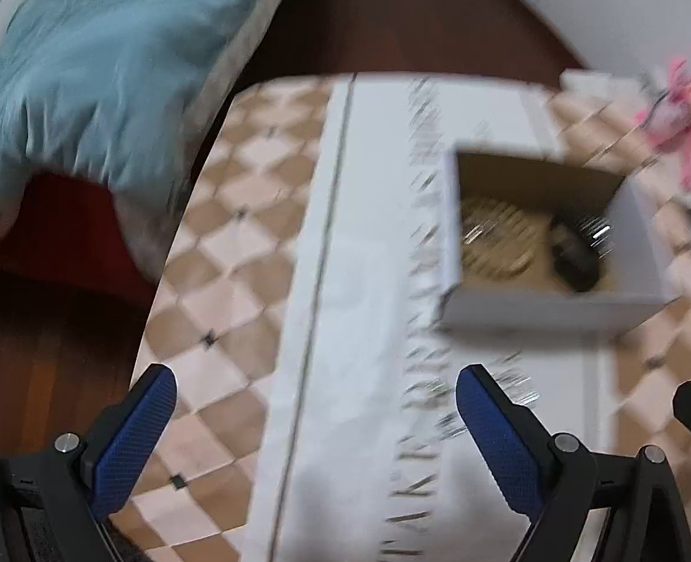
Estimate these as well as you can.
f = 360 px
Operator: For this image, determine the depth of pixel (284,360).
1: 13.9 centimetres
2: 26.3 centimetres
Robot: 2
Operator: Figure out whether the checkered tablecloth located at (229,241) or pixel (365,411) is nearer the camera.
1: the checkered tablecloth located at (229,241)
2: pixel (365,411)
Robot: 2
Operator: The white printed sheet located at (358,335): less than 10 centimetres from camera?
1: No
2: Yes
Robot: 1
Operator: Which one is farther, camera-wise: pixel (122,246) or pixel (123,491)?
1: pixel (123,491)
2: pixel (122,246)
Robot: 2
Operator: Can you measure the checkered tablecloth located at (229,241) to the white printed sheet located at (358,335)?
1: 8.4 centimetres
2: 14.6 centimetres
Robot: 2
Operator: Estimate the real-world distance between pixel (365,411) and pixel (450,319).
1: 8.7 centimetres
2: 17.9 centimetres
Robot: 1
